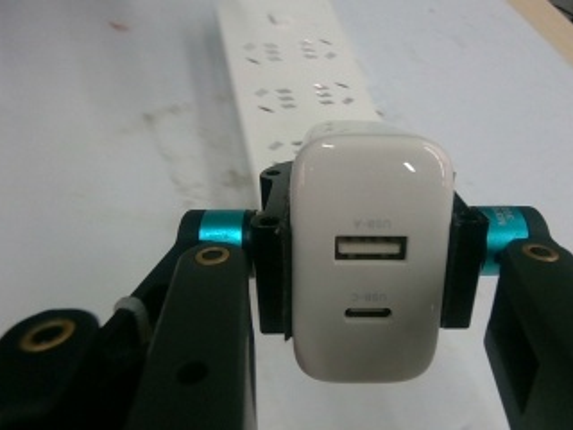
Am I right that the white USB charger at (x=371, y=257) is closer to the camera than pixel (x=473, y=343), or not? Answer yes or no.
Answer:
Yes
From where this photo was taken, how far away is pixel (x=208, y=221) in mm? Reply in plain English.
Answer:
95mm from the camera.
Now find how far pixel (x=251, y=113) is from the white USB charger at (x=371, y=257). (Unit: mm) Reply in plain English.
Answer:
Just about 170mm.
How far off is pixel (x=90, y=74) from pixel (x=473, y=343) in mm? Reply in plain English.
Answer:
301mm or so.
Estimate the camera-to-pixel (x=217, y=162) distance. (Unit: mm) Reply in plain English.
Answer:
Its depth is about 252mm.
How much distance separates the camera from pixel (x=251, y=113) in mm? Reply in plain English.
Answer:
The camera is 236mm from pixel (x=251, y=113).
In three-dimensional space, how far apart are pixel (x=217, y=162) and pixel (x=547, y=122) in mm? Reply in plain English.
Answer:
roughly 257mm
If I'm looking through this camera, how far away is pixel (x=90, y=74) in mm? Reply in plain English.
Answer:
About 279mm.
